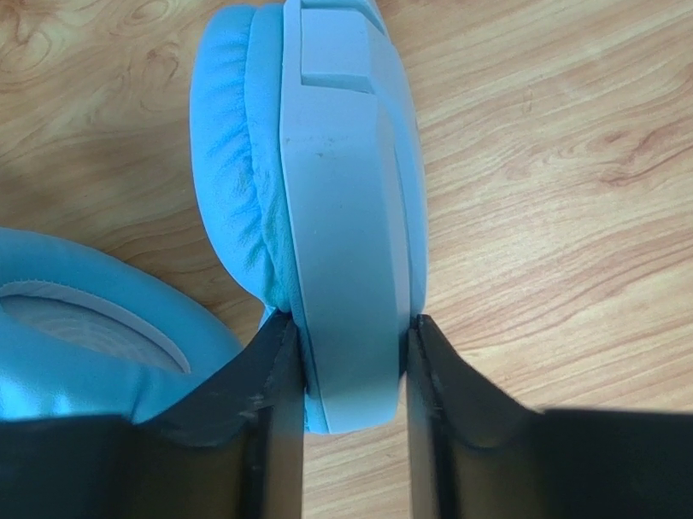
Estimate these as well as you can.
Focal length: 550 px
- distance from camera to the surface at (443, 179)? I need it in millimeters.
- Approximately 200 millimeters
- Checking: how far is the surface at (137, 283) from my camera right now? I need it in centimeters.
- Approximately 19.7 centimeters
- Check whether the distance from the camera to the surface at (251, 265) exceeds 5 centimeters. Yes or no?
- Yes
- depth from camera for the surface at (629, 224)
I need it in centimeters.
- Approximately 19.9 centimeters
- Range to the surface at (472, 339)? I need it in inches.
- Approximately 8.6 inches
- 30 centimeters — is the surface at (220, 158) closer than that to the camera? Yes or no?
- Yes
